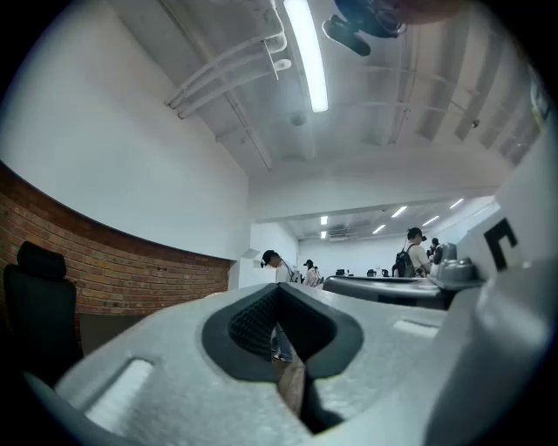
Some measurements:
what is distance of the spot at (334, 185) to the camera
Answer in feet. Answer: 6.8
Is it the spot at (232, 139) or the spot at (389, 231) that's farther from the camera? Answer: spot at (389, 231)
Quick one: the spot at (185, 230) nearer the lens than the spot at (292, 253)? (yes/no) Answer: Yes
Give me the depth of the spot at (256, 279). Answer in feet. Answer: 9.1
How far does the spot at (256, 279) sit from the spot at (185, 230), in feet? Answer: 6.7
Estimate the camera's range to the spot at (277, 152). Answer in feet. Answer: 7.5
